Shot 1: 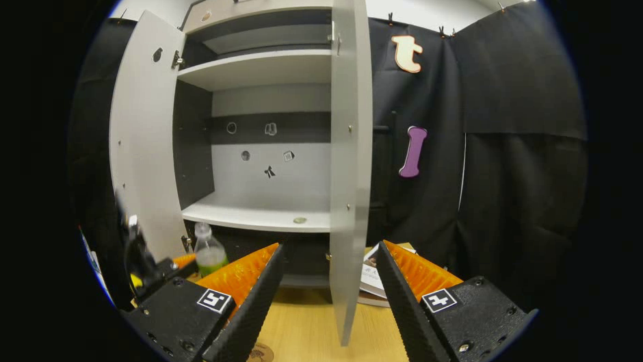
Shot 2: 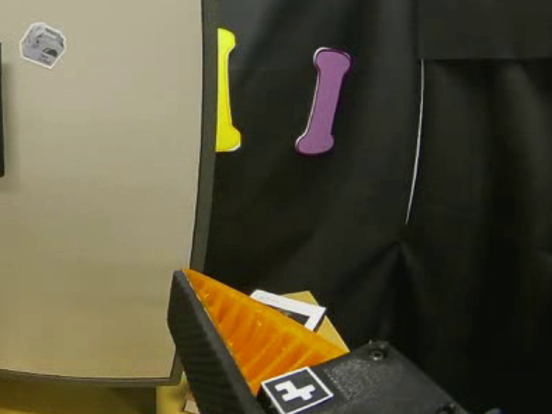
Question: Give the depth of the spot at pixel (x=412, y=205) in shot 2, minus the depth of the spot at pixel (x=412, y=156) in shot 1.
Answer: 27.5 cm

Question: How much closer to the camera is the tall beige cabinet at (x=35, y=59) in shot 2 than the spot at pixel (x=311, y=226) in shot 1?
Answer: 19.8 cm

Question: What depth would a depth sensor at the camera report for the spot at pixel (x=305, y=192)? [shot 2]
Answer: 114.2 cm

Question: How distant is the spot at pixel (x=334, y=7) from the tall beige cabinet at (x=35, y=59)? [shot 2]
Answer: 92.2 cm

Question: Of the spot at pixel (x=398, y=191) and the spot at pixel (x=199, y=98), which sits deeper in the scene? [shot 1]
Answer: the spot at pixel (x=398, y=191)

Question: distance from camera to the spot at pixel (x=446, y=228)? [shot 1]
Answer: 110.1 cm

